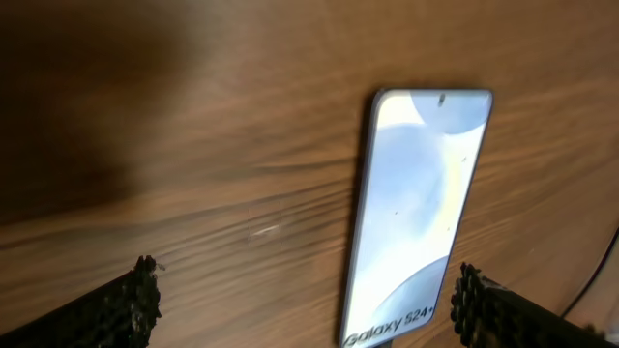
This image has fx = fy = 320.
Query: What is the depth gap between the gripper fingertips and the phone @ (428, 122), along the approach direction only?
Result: 7 centimeters
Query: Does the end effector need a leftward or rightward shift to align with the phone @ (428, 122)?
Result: right
